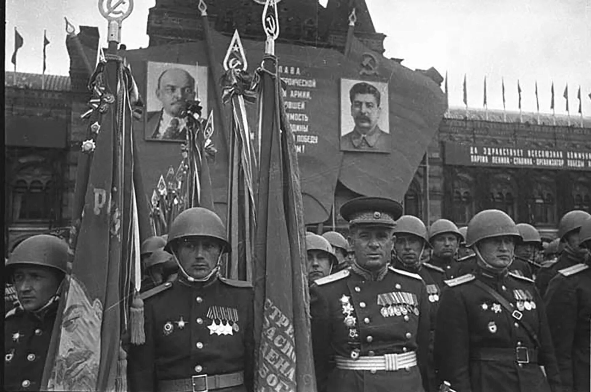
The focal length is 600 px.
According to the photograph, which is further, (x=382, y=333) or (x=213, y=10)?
(x=213, y=10)

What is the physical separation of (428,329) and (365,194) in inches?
79.4

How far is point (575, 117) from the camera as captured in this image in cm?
550

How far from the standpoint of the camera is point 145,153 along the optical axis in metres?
5.59

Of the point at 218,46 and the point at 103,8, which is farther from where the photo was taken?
the point at 218,46

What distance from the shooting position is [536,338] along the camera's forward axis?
3.49 metres

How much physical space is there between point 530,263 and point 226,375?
3.75 metres

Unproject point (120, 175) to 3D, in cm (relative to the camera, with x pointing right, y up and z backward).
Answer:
(-99, 11, -338)

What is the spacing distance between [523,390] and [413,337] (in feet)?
2.24

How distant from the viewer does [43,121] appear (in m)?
4.14

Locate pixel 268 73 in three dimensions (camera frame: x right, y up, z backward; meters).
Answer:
(-0.17, 0.78, -3.82)

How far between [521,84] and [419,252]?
6.56 ft

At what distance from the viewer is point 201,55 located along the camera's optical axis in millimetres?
5914

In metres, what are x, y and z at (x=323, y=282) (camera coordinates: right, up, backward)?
(0.16, -0.51, -3.53)

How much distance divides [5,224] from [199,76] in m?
2.92

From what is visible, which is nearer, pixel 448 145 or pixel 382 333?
pixel 382 333

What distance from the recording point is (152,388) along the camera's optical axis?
3.05 metres

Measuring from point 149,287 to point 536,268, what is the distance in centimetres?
374

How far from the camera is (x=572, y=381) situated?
12.2 ft

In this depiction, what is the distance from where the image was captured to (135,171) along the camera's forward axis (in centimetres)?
386

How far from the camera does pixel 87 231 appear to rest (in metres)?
3.19
